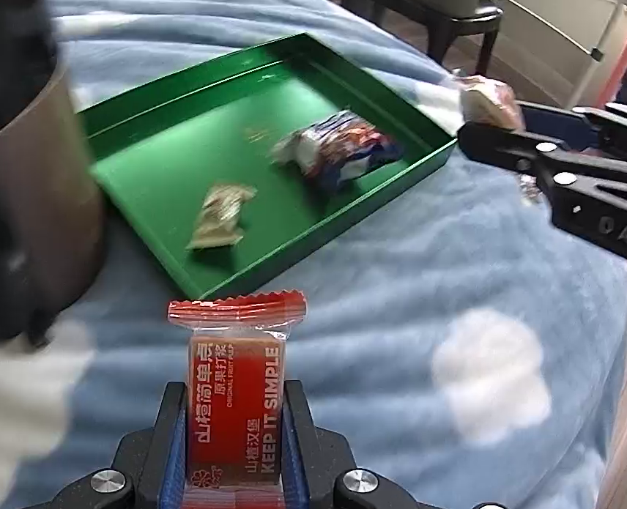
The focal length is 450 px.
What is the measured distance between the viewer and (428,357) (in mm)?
302

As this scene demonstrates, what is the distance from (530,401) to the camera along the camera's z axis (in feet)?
0.996

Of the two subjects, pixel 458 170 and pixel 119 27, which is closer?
pixel 458 170

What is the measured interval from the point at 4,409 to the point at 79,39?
44.4 cm

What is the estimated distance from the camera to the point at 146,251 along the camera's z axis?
0.312 m

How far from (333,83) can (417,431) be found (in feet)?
1.204

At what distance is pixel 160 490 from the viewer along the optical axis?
0.068 meters

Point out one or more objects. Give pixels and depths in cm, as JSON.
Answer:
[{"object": "tan packet", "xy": [219, 219], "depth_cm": 31.0}, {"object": "blue-and-white packet", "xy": [333, 146], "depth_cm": 35.3}, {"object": "red snack packet", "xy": [236, 373], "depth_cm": 10.3}, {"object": "green tray", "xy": [168, 153], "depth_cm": 36.9}]

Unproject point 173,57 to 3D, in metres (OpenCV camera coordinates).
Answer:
(-0.145, -0.219, 0.443)

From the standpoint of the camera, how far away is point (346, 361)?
11.20 inches

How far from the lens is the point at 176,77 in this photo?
395 mm

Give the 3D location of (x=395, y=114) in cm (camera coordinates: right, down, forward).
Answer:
(8.8, -14.5, 45.0)

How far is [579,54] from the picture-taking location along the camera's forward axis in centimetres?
131.2

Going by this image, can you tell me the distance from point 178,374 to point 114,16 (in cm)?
49.5

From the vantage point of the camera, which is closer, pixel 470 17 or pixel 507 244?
pixel 507 244

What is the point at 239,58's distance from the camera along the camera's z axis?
0.437 meters

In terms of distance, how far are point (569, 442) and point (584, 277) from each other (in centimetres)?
16.9
